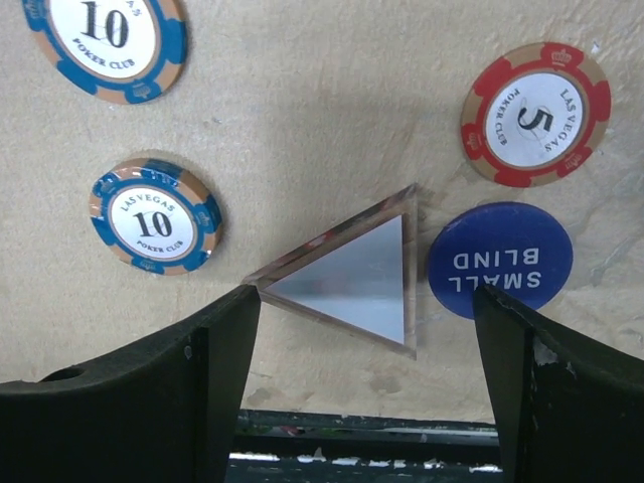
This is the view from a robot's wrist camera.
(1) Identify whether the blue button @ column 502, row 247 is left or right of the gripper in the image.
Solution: Right for the blue button @ column 502, row 247.
